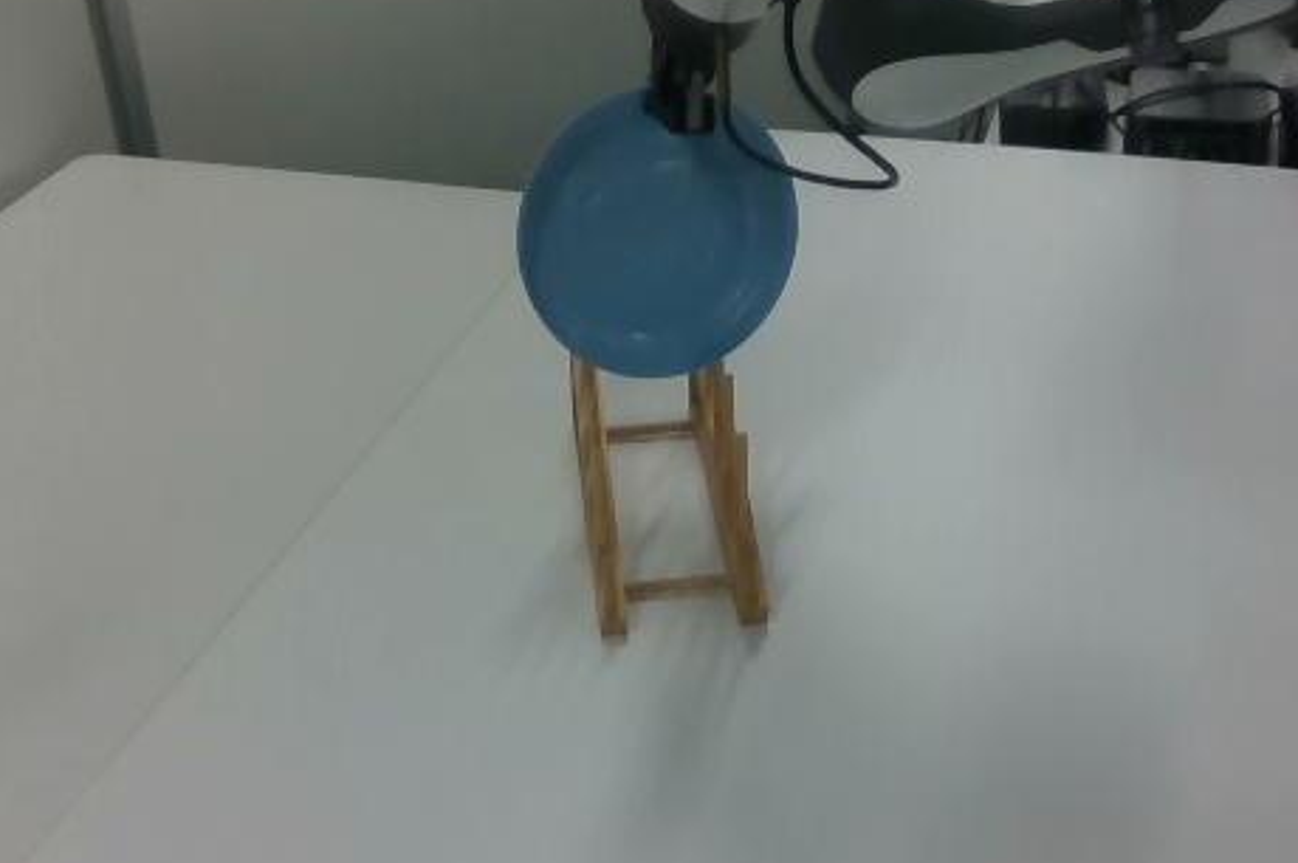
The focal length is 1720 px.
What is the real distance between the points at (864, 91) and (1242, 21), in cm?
18.0
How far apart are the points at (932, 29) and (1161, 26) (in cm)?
10.7
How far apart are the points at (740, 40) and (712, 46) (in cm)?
1.9
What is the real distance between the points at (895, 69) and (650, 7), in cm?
22.1
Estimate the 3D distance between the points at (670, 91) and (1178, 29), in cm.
36.7
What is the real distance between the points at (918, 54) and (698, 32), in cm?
19.7
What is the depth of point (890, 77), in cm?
85.9
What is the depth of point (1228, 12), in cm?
81.6
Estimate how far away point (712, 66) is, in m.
1.05
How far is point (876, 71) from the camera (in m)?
0.86
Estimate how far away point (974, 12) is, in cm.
83.7
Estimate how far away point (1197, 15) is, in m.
0.82
